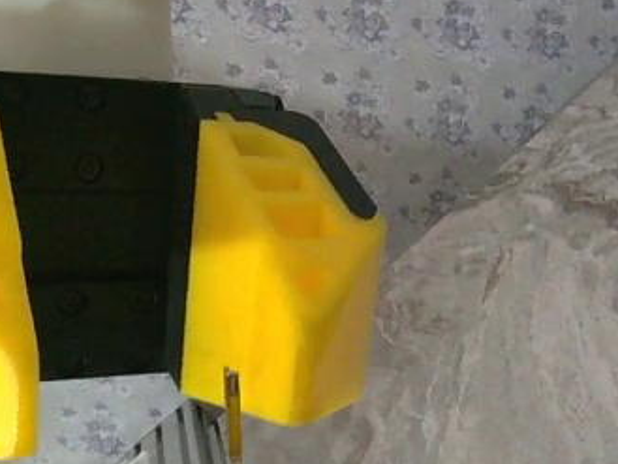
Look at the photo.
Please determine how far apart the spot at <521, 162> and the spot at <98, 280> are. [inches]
20.7in
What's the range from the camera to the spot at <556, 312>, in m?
0.480m
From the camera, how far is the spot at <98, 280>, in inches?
6.3in
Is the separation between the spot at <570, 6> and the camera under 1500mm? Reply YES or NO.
YES
